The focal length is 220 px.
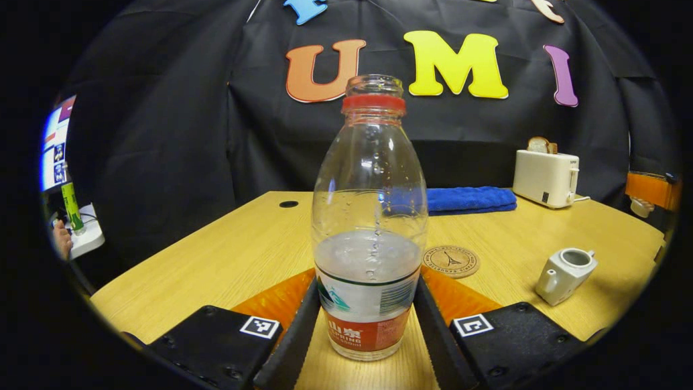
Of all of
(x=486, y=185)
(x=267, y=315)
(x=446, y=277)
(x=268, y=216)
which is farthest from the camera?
(x=486, y=185)

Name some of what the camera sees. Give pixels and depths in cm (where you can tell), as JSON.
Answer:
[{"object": "table", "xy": [224, 258], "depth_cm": 29.0}, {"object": "water bottle", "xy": [369, 224]}]

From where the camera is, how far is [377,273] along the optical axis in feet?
0.29

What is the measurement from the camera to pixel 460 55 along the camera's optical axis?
1.578ft

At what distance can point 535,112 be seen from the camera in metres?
0.47

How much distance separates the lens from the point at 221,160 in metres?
0.67

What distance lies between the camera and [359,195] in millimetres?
89

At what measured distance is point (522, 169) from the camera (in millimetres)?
469

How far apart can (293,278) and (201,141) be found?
0.71 meters

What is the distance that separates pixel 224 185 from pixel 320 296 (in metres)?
0.73

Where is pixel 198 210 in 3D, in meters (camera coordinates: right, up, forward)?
(-0.526, -0.069, 0.624)

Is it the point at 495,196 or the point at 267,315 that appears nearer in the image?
the point at 267,315

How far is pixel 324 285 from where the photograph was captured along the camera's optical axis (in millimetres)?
102

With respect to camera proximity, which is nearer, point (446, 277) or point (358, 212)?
point (358, 212)

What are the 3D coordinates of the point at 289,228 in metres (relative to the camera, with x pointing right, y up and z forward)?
(-0.115, -0.077, 0.412)

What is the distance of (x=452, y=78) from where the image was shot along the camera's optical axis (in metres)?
0.52

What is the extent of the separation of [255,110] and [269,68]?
0.602 feet

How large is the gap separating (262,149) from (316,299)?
70.5 cm
